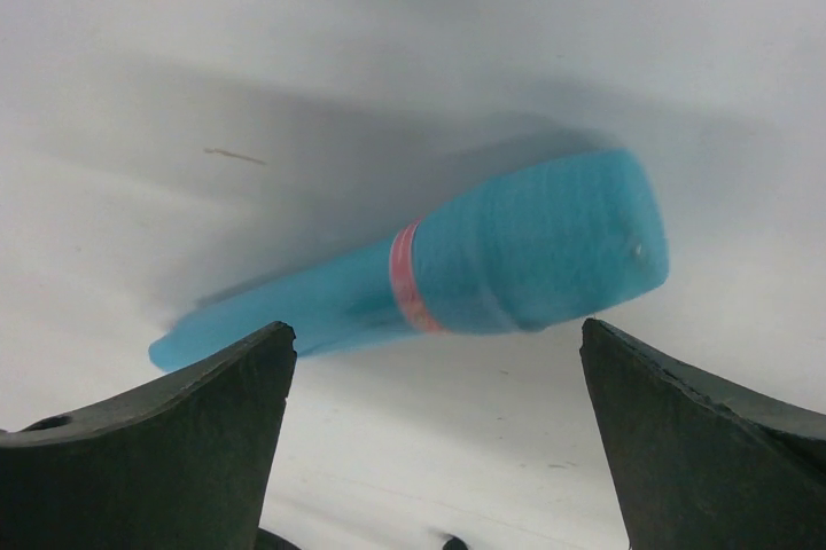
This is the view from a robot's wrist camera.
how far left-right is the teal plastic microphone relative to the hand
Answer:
2.5 cm right
